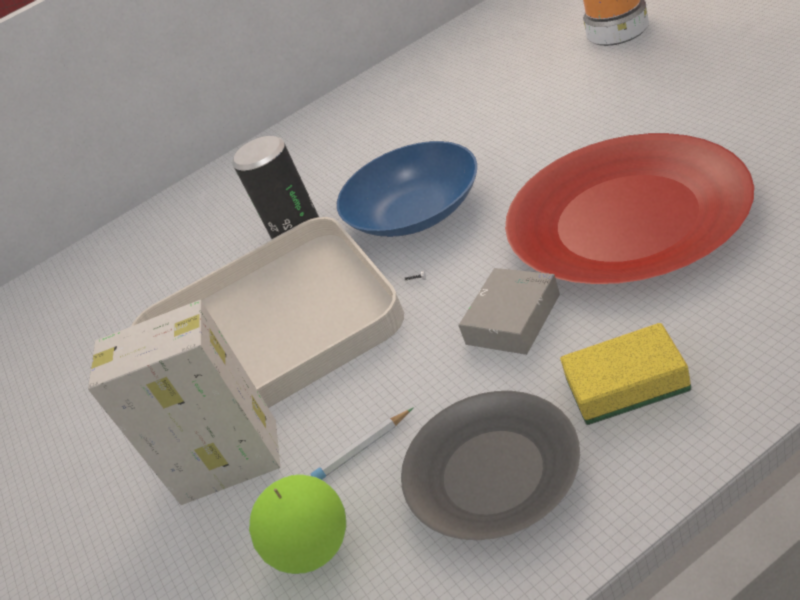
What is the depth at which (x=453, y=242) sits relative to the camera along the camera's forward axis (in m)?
0.97

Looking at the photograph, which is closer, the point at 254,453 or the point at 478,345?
the point at 254,453

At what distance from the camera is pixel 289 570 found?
26.40 inches

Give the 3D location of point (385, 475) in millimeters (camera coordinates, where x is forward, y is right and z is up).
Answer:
(749, -12, -151)

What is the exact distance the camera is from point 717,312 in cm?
76.6

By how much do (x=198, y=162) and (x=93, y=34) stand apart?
234 mm

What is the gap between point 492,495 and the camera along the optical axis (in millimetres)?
693

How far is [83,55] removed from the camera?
1.16m

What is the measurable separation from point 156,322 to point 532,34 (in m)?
0.80

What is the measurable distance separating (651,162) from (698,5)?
0.38 metres

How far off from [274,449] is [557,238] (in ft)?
1.18

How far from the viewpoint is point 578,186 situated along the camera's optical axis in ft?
3.14

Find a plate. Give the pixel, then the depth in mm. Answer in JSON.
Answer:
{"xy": [490, 465], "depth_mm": 716}

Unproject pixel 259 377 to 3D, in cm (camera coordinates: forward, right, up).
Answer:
(89.6, -14.5, -8.0)

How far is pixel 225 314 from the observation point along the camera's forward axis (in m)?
1.00

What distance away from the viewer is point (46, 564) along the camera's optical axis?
2.621 feet

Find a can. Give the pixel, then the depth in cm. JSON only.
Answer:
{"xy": [273, 184], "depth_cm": 100.9}

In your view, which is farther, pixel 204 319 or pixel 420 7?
pixel 420 7
